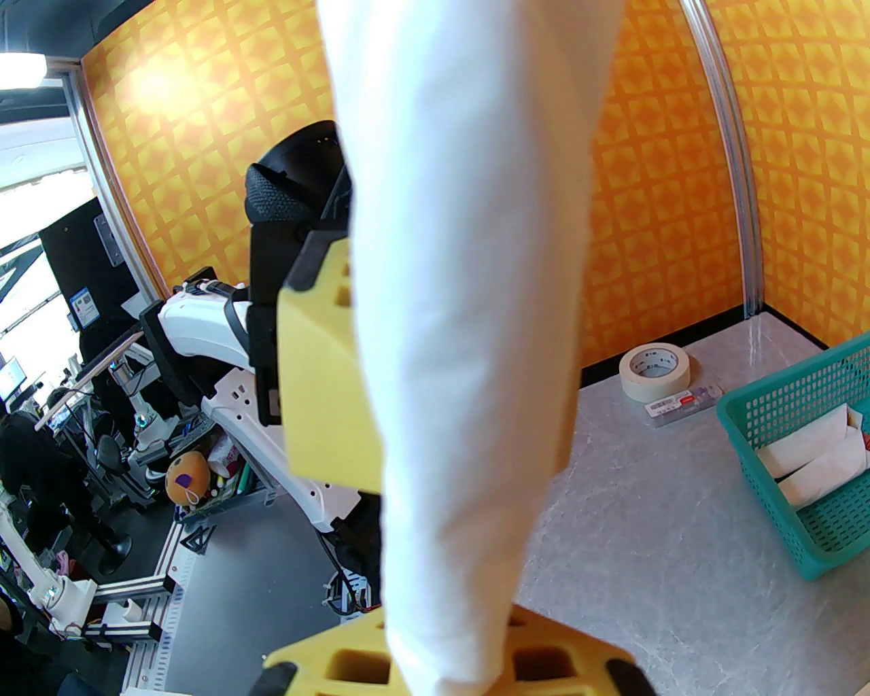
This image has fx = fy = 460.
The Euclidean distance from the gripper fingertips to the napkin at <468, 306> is 7.8 centimeters.
